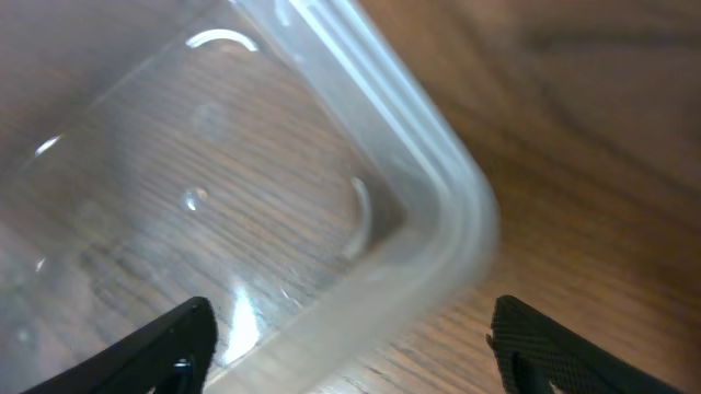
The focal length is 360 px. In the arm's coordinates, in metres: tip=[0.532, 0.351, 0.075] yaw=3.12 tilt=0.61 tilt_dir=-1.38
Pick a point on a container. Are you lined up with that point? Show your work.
Container: at (256, 181)
Spot straight below the gripper: (372, 294)
Error right in the image ≈ -0.060 m
Error up in the image ≈ 0.058 m
Image right, in the arm's axes = (cos(yaw), sin(yaw)) = (cos(3.12), sin(3.12)) = (-1.000, 0.022)
Image up, in the arm's axes = (-sin(yaw), cos(yaw)) = (-0.022, -1.000)
Move = error right · image right + error up · image up = -0.060 · (-1.000, 0.022) + 0.058 · (-0.022, -1.000) = (0.059, -0.059) m
Target = tip + move = (0.532, 0.351) + (0.059, -0.059) = (0.591, 0.292) m
Length of the move = √(0.059² + (-0.059)²) = 0.083 m
Lined up (within 0.02 m)? 0.083 ≥ 0.02, so no
